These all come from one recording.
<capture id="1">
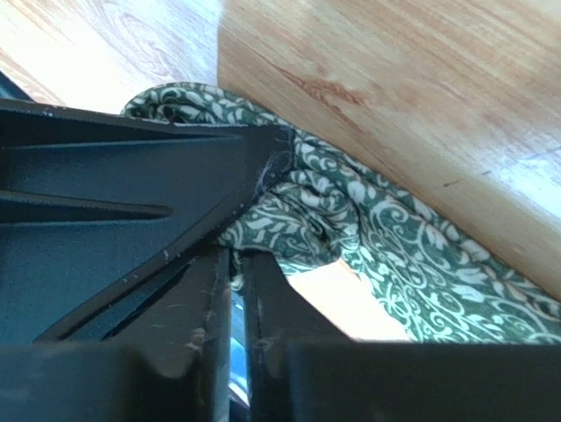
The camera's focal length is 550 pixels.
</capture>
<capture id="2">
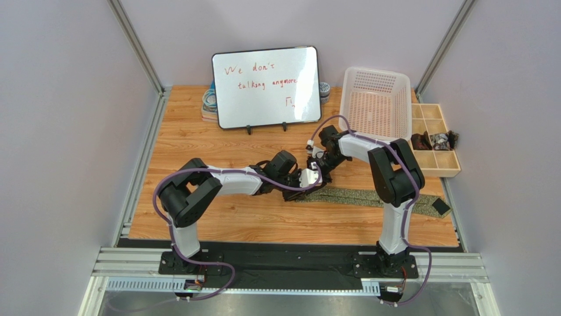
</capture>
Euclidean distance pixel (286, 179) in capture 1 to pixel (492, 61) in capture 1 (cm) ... 6
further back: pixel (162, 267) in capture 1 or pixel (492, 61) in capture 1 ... pixel (162, 267) in capture 1
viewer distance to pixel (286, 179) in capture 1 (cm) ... 14
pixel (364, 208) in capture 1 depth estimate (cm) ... 13
